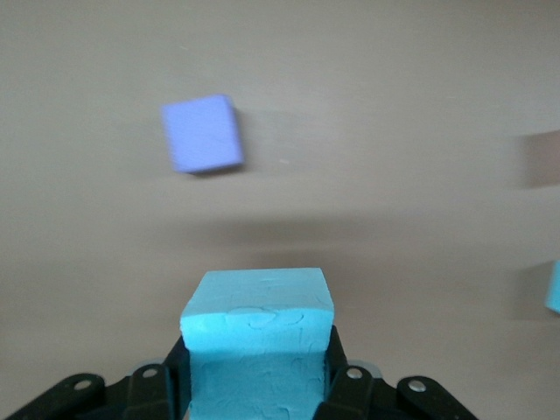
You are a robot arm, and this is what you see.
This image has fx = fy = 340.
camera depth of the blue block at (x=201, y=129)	291 mm
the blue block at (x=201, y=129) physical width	61 mm
